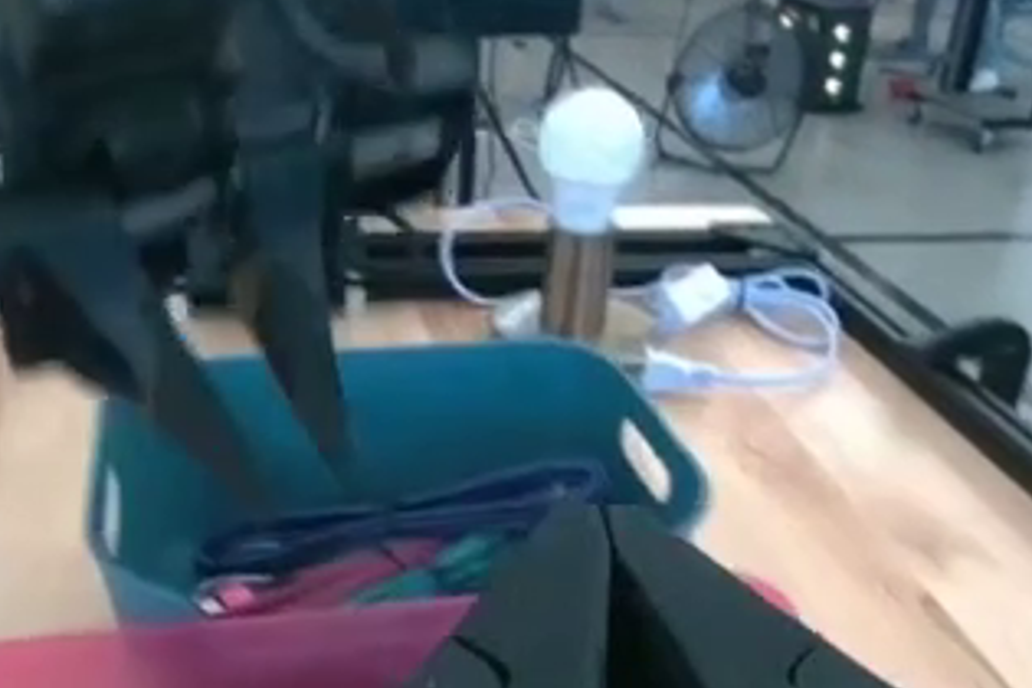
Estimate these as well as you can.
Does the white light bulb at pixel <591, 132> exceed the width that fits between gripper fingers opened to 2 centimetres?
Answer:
Yes
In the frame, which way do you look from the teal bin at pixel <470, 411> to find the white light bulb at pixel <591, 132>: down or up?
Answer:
Up
